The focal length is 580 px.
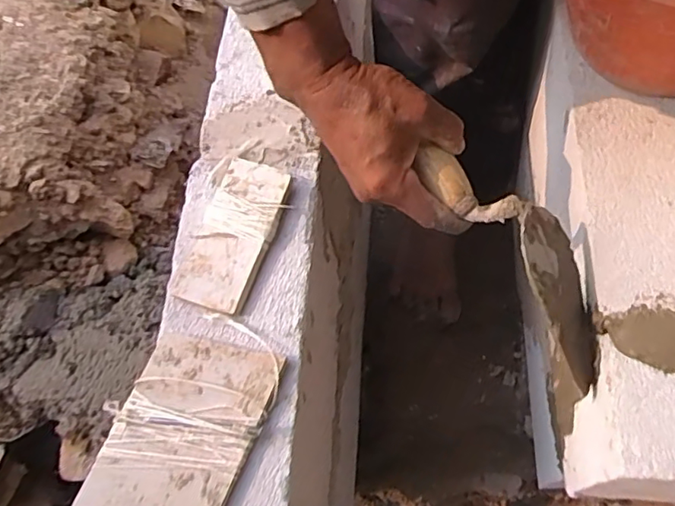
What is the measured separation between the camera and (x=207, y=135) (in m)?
0.484

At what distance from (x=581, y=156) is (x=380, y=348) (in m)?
0.448

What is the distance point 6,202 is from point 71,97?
147 millimetres

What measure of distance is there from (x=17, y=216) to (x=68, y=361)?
17.8 centimetres

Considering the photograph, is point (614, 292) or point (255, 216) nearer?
point (614, 292)

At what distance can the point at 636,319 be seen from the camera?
35.9 centimetres

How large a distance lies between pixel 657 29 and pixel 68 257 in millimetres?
690

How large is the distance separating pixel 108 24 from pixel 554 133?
630 millimetres

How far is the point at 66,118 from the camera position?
0.741 m

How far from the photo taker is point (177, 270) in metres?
0.421

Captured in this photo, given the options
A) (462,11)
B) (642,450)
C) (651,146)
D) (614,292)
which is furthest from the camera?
(462,11)

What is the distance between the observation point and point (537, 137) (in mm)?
588

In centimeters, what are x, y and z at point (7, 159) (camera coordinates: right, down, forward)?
(-36.6, -10.5, 71.2)

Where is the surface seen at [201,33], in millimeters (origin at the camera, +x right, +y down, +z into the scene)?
(-221, -367, 1010)

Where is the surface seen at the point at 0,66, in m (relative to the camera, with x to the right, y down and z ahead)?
(-0.399, -0.224, 0.761)

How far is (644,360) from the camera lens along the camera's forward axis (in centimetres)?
35.3

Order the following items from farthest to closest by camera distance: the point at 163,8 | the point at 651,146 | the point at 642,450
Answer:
the point at 163,8, the point at 651,146, the point at 642,450

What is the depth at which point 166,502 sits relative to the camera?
354 mm

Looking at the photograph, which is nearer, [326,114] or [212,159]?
[326,114]

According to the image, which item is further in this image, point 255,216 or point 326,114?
point 255,216

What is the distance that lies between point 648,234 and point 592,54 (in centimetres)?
15.1

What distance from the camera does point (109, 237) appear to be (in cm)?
79.4

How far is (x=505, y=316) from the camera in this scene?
77.2 cm
